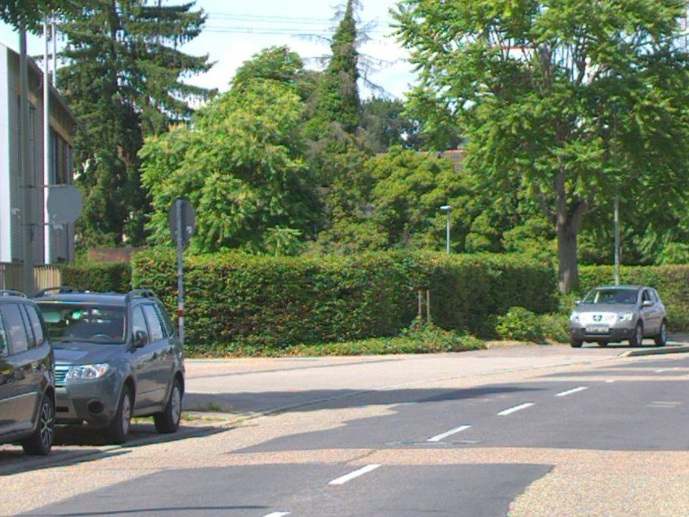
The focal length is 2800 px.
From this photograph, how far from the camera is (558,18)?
79157 millimetres

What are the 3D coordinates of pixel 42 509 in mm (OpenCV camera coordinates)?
(-2269, 1877, 21071)

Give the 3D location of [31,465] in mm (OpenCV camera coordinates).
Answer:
(-3058, 2007, 27340)

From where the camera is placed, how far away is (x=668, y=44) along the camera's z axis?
7983 centimetres

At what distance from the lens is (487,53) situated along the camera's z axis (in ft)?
260

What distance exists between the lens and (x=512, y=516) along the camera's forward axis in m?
19.3

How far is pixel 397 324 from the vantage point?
6762 cm

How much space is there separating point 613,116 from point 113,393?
165 feet

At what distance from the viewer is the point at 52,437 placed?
27934mm

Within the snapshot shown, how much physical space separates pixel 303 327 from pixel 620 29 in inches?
662

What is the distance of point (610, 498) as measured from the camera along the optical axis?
21.4 m

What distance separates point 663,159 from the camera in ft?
262

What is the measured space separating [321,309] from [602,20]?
51.6 feet

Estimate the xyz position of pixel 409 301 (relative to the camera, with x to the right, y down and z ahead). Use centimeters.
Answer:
(158, 103, 6790)

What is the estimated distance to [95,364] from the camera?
30503 millimetres
